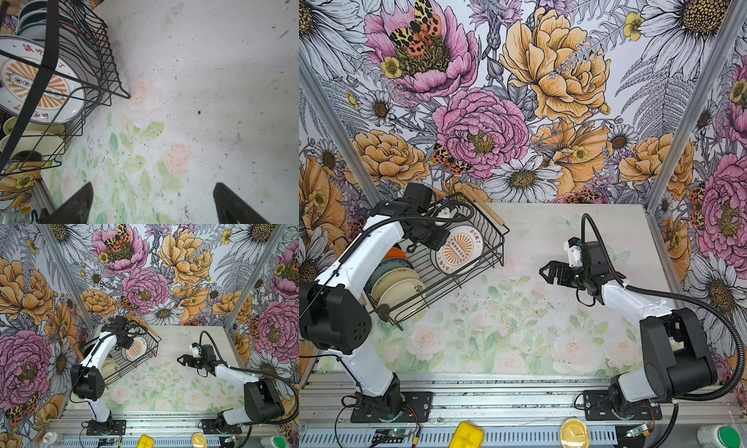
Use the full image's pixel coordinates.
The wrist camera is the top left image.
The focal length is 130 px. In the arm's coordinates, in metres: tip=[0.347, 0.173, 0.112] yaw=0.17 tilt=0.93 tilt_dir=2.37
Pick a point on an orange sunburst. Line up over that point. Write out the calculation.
Orange sunburst: at (16, 77)
Going straight down, the gripper lands at: (197, 172)
Gap right in the picture ~ -0.285 m
Gap up in the picture ~ 0.160 m
Picture right, in the arm's axes = (cos(yaw), sin(yaw)) = (cos(0.17), sin(0.17)) = (0.986, 0.169)
Picture up, in the arm's axes = (-sin(yaw), cos(yaw)) = (-0.169, 0.986)
Move = gap right * picture right + gap up * picture up = -0.285 * (0.986, 0.169) + 0.160 * (-0.169, 0.986) = (-0.308, 0.110) m
New position = tip + move = (0.347, 0.173) + (-0.308, 0.110) = (0.039, 0.283) m
Distance to move = sqrt((-0.308)**2 + 0.110**2) = 0.327 m
Lined up to begin with (within 0.02 m)? 0.327 >= 0.02, so no
